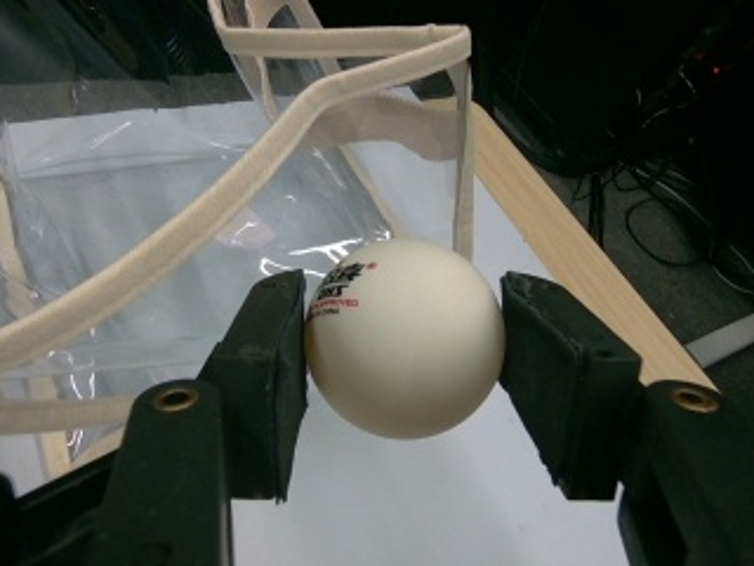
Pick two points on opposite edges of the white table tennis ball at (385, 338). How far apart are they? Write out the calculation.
Real span ≈ 3.5 cm
Opposite edges: (307, 338), (503, 338)
Span in pixels = 503 - 307 = 196 px
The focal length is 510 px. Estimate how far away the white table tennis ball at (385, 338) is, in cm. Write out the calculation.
Distance from the camera = focal length × real span / span in pixels = 510 × 3.5 / 196 = 9.1 cm
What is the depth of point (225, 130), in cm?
40.5
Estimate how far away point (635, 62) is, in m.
1.289
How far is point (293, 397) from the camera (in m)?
0.083
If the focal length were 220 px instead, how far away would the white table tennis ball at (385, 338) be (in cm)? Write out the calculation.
Distance from the camera = focal length × real span / span in pixels = 220 × 3.5 / 196 = 3.9 cm
